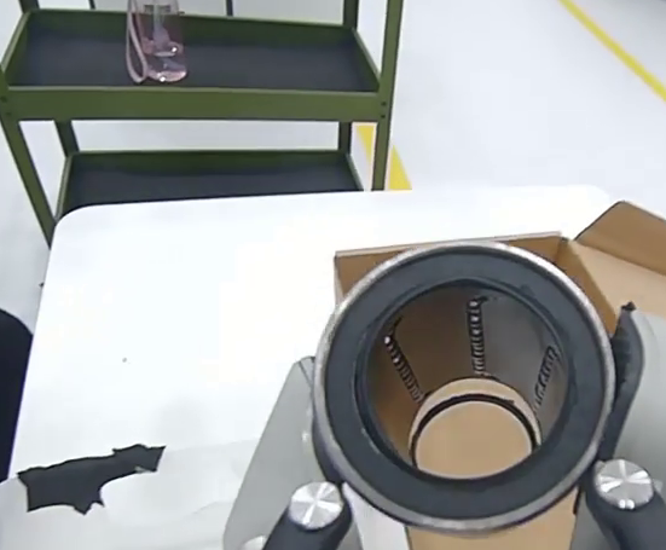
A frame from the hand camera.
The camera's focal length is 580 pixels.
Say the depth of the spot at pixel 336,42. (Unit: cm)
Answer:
approximately 138 centimetres
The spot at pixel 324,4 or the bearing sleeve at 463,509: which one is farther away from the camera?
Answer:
the spot at pixel 324,4
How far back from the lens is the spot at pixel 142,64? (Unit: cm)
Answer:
approximately 124 centimetres
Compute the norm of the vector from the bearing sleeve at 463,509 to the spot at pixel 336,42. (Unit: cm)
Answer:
approximately 140 centimetres
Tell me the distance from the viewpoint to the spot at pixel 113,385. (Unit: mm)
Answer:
approximately 483 millimetres
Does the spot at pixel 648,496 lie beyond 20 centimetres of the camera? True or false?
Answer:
false
